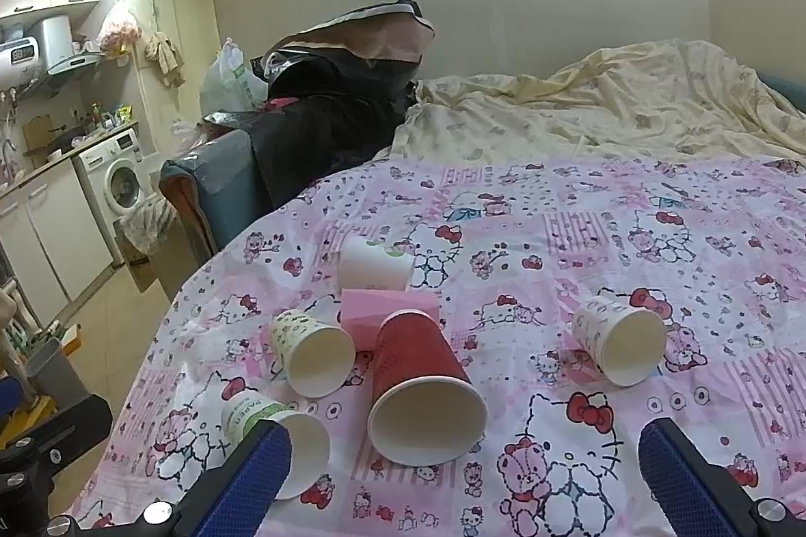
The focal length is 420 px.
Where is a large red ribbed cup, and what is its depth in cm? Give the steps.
Position in the image: (427, 414)
Opposite edges: (372, 387), (477, 391)
Size in the image = sqrt((477 - 372)^2 + (391 - 387)^2) = 105 px
Real size: about 7.3 cm
Distance from the camera = focal length * real size / size in the image = 420 * 7.3 / 105 = 29.2 cm
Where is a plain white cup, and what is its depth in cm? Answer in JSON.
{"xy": [621, 337], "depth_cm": 32.6}
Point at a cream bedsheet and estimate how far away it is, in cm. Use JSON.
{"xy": [674, 102], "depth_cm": 111.7}
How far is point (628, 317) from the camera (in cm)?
32.1
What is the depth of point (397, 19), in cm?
97.2
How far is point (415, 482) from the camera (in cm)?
29.4
